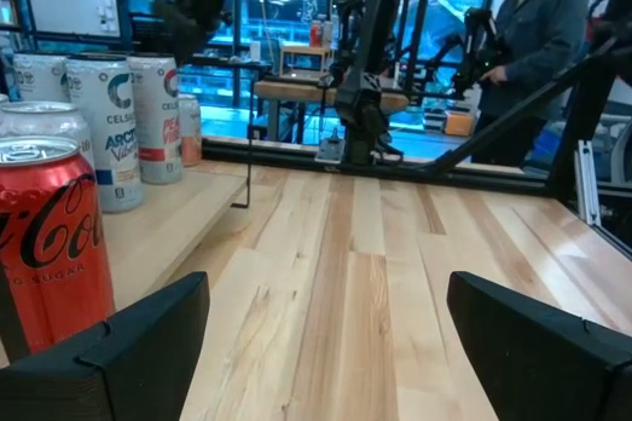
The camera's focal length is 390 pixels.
the red can at x=30, y=169 sideways correction: Left: 143 millimeters.
wrist image vertical delta from the tool axis to the pale can at x=30, y=119: Up: 28 millimeters.
the white can at x=98, y=73 position wrt fingertips: Left: 194 millimeters, then up: 62 millimeters, then forward: 292 millimeters.
the red can at x=30, y=169 camera range: 196 millimeters.
the pale can at x=30, y=119 depth (from camera): 291 millimeters.
the pale can at x=30, y=119 horizontal offset from tool tip: Left: 208 millimeters.
